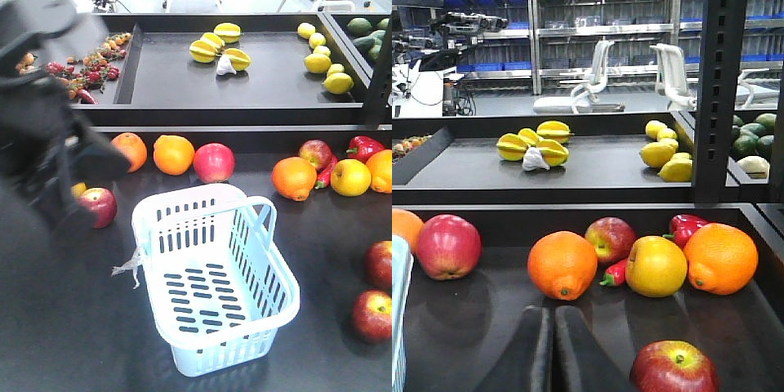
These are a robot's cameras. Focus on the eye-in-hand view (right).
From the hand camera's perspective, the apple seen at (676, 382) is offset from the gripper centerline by 20 cm down.
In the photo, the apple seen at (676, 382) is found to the right of the gripper.
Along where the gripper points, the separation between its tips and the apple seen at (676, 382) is 23 cm.
